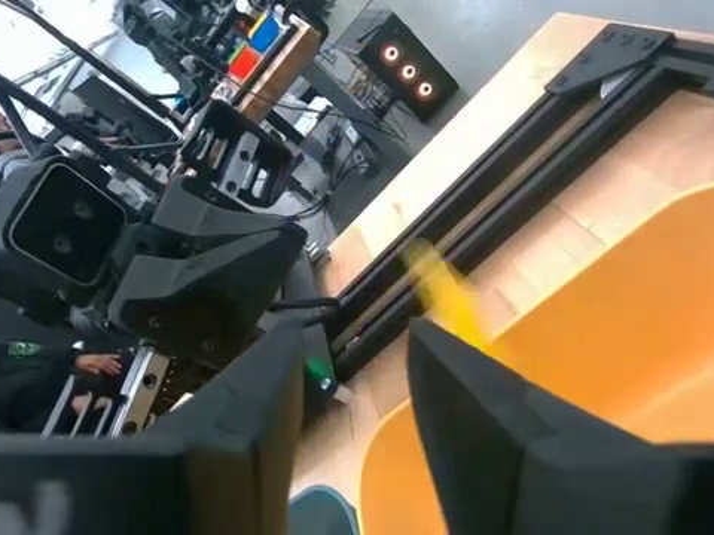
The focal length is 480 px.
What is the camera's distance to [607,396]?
251 millimetres

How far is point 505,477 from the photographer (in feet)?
0.22

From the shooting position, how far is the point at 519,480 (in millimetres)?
63

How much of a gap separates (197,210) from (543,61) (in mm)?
380

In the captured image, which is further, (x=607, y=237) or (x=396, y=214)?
(x=396, y=214)

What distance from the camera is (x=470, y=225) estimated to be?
0.36m

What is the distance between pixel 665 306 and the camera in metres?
0.24

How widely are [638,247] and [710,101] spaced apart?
13.0 cm

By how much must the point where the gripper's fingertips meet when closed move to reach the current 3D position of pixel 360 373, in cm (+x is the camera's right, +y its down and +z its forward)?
(0.1, 6.5, 27.5)

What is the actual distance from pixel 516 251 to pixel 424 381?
258 millimetres

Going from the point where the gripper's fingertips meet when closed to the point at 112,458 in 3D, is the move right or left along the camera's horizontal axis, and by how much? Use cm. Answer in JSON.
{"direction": "left", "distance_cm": 1.9}

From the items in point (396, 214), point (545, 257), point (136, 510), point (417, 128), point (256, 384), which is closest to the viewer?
point (136, 510)

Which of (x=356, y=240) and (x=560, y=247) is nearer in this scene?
(x=560, y=247)

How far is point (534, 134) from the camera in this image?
0.36 meters

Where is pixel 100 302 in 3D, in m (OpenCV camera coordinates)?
(-0.117, 0.016, 0.211)

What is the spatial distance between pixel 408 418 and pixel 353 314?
0.19 m

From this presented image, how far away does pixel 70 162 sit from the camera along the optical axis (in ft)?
0.68

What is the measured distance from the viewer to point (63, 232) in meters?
0.20

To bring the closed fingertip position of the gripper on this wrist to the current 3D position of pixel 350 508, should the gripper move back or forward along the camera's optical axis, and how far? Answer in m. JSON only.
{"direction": "forward", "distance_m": 0.111}

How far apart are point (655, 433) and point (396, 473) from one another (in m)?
0.12

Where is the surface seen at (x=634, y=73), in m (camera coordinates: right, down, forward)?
(0.174, -0.123, 0.319)

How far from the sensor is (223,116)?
0.841ft

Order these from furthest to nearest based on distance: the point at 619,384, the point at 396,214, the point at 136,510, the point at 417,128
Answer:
the point at 417,128 > the point at 396,214 > the point at 619,384 > the point at 136,510

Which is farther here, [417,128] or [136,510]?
[417,128]

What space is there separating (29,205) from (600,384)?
28.0 cm

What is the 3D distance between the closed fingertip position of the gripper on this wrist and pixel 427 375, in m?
0.02

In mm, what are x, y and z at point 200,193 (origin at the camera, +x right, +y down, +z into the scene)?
(-79, -37, 236)
